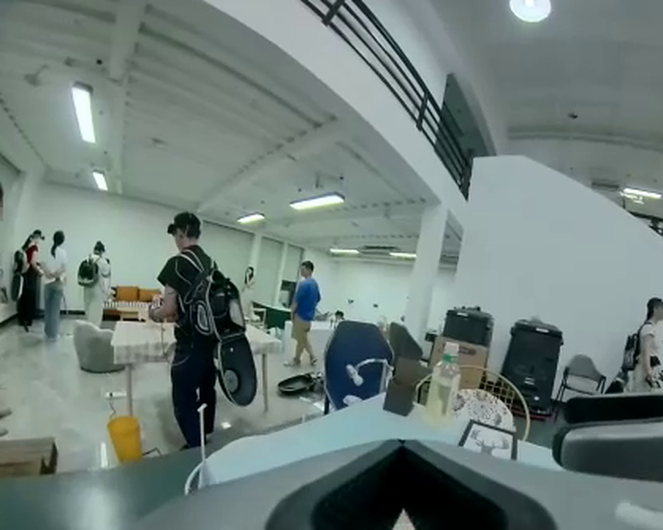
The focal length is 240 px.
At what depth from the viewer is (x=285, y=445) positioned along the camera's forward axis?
418 millimetres

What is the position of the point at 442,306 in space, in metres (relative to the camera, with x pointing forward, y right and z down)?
(4.877, 2.444, 0.864)

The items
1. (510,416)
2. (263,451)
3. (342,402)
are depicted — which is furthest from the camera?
(342,402)

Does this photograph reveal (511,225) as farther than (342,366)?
Yes

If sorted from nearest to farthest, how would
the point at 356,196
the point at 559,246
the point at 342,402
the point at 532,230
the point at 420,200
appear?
the point at 342,402
the point at 559,246
the point at 532,230
the point at 420,200
the point at 356,196

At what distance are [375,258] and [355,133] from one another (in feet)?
12.12

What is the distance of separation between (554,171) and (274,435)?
4.23m

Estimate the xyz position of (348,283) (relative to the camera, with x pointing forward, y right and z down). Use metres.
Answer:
(5.746, 0.403, 0.445)

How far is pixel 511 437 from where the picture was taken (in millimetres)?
402

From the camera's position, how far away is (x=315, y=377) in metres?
2.83

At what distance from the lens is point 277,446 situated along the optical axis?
411 mm

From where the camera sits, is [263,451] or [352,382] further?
[352,382]

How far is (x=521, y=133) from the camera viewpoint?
14.198 ft

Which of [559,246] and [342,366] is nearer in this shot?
[342,366]

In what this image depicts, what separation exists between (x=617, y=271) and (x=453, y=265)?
332.2 centimetres

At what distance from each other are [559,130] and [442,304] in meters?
4.89

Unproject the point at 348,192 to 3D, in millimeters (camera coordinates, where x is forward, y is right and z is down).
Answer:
(3848, 245, -1149)

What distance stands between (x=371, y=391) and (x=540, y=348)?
2.02 m

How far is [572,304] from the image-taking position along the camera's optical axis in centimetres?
201.5

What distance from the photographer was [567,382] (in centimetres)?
163.4

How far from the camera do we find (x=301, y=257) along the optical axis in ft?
19.02

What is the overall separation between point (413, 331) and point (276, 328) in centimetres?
260.7

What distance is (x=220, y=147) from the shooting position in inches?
124.27
